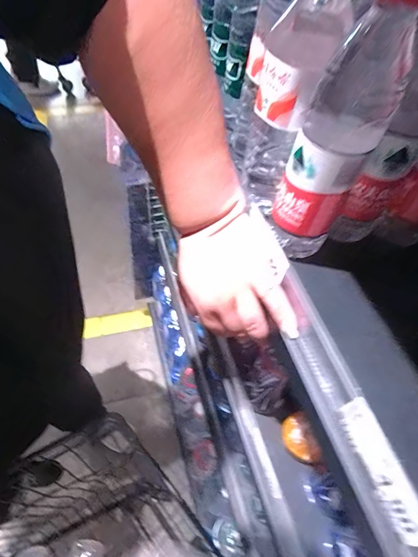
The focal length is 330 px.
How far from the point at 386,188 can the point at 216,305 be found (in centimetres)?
19.2

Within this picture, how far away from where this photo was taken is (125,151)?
93.1 centimetres

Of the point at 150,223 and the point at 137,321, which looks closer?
the point at 150,223

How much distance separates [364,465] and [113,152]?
945 mm

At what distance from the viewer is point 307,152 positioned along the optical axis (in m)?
0.285

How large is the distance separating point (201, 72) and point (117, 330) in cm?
136.1

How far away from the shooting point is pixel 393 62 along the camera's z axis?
0.260m

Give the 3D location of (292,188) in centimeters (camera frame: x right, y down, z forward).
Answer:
(7.4, -8.0, 31.7)

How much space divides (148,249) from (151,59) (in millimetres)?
967

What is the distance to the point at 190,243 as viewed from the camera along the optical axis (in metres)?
0.353

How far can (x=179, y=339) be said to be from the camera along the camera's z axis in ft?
3.295

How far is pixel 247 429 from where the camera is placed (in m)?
0.506

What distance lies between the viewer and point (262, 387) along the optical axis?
18.78 inches

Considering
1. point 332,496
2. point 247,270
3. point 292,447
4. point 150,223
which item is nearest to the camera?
point 247,270

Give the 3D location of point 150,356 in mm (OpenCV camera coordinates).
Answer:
(-258, 341, 1405)

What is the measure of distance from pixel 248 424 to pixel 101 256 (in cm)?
152.7

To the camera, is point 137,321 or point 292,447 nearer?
point 292,447

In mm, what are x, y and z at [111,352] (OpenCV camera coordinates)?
(-436, 329, 1426)

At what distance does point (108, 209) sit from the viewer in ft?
5.947

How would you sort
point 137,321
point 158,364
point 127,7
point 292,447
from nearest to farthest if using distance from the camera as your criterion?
1. point 127,7
2. point 292,447
3. point 158,364
4. point 137,321

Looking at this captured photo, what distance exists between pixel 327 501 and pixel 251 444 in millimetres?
121

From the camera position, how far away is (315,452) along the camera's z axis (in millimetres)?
448

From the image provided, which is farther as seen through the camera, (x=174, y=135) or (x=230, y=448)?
(x=230, y=448)
